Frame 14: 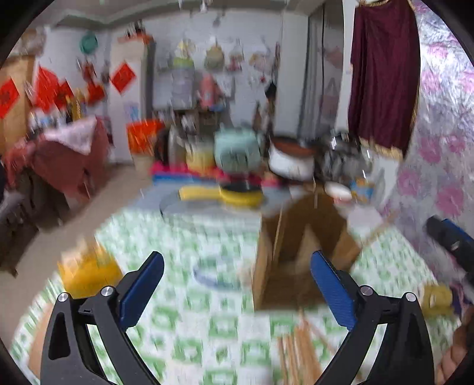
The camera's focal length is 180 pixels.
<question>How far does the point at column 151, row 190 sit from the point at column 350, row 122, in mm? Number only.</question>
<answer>1090</answer>
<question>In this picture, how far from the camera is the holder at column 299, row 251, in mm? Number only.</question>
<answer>268</answer>
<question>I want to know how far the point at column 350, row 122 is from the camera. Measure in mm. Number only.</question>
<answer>833</answer>
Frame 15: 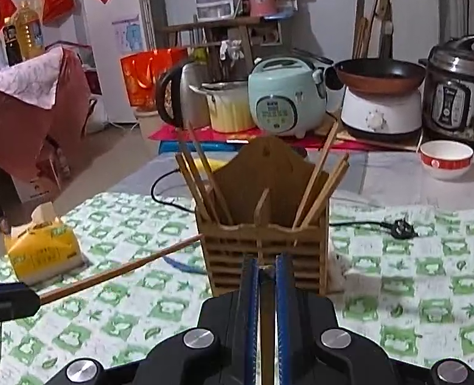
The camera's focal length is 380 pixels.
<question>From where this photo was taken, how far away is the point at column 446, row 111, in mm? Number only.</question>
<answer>821</answer>
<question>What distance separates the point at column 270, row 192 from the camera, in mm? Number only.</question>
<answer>445</answer>
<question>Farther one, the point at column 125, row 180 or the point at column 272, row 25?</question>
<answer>point at column 272, row 25</answer>
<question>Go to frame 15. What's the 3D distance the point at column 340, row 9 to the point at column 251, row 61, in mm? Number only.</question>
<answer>748</answer>
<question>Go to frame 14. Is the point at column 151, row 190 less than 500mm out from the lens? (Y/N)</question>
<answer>N.</answer>
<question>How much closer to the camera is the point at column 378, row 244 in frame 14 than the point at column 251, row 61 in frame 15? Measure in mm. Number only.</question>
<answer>1657</answer>
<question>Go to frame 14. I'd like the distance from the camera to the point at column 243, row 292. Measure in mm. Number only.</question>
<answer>296</answer>
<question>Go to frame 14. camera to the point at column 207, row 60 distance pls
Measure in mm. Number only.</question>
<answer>1711</answer>
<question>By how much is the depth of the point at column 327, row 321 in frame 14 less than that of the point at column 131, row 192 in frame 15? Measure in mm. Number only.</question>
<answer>607</answer>
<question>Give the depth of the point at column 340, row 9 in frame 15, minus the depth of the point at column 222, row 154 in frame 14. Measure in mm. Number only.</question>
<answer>1412</answer>
